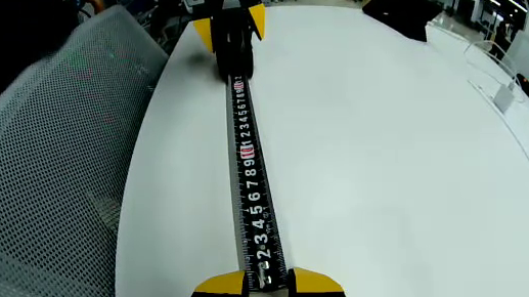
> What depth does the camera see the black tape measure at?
About 0.117 m from the camera.
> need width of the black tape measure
Probably around 0.024 m.
